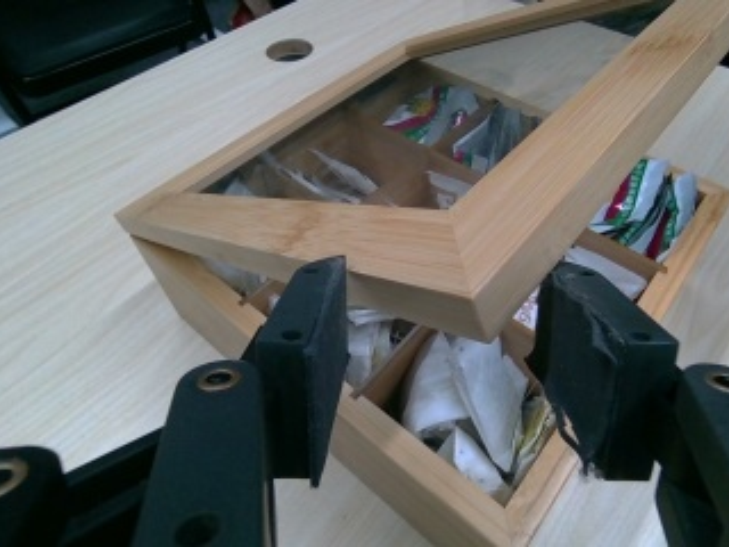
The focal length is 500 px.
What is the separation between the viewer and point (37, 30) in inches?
41.17

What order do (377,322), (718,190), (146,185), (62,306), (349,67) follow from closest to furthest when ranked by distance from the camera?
(377,322), (718,190), (62,306), (146,185), (349,67)

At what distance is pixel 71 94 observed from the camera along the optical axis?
4.131 feet

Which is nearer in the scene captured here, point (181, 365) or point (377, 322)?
point (377, 322)

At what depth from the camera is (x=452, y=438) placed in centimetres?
19.7

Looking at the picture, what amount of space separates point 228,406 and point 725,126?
492 mm

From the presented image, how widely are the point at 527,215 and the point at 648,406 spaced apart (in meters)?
0.045

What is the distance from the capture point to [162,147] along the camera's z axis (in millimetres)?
431

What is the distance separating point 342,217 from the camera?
147 mm

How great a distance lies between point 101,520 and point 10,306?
0.332 m

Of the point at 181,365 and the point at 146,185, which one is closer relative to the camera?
the point at 181,365

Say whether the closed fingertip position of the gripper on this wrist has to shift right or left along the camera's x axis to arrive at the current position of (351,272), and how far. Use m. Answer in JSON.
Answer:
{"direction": "left", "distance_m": 0.021}

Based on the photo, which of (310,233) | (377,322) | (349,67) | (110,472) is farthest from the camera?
(349,67)

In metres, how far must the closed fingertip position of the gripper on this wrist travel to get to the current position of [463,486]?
0.091

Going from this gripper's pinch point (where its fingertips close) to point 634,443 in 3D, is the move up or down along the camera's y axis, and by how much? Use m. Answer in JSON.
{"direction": "down", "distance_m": 0.018}

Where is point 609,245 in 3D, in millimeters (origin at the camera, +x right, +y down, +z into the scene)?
(120, -14, 233)

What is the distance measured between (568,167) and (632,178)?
181mm

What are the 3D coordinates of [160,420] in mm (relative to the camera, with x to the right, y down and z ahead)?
(-110, 80, 276)

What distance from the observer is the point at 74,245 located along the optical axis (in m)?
0.364

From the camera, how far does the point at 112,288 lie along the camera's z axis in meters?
0.337

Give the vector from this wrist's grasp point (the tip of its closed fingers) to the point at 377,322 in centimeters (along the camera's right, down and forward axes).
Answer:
(-1.3, 1.5, 11.1)

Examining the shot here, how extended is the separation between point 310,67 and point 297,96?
0.054 m

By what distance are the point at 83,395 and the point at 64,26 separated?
3.467 feet

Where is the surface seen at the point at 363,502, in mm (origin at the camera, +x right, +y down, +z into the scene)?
(0, 112, 241)

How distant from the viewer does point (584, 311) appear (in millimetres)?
77

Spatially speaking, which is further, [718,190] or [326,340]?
[718,190]

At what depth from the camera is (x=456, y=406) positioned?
0.650ft
